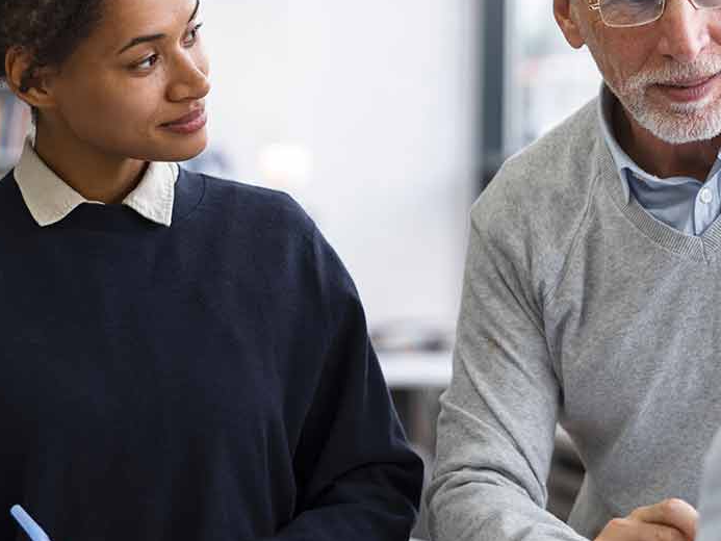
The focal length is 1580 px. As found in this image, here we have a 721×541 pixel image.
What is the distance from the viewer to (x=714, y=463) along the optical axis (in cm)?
101

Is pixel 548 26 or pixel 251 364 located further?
pixel 548 26

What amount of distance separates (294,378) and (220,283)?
14 cm

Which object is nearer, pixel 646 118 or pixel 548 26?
pixel 646 118

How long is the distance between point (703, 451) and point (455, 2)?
5855 mm

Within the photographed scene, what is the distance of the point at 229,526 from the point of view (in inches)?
67.1

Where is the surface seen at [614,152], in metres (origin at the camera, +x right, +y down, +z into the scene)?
(0.30, -0.14, 1.93)

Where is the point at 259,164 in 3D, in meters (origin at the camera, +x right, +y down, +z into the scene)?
(-0.45, -0.47, 7.02)

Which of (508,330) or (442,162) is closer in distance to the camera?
(508,330)

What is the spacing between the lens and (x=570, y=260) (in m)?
1.89

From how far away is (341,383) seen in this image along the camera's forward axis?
180cm

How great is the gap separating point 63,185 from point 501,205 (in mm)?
536

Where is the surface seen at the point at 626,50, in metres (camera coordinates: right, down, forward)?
(0.31, -0.26, 1.88)

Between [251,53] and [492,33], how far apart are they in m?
1.15

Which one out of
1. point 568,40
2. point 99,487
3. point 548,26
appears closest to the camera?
point 99,487

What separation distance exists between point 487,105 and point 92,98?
585cm

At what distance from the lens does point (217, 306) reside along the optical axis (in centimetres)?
176

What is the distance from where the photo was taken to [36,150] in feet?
5.98

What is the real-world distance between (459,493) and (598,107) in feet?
1.77

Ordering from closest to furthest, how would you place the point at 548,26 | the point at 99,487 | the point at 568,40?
the point at 99,487, the point at 568,40, the point at 548,26

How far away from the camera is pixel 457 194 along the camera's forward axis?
24.9 ft

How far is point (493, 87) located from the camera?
744 cm

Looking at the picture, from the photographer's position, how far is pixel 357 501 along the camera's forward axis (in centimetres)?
173
